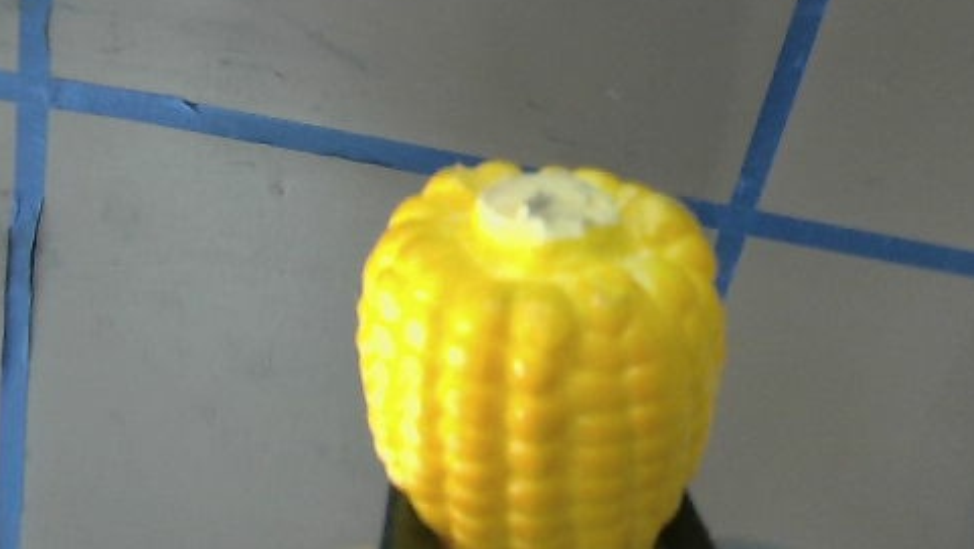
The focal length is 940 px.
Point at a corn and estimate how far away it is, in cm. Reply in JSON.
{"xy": [541, 335], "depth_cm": 10.7}
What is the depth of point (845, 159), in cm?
31.7
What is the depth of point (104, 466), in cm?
35.5
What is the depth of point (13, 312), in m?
0.333
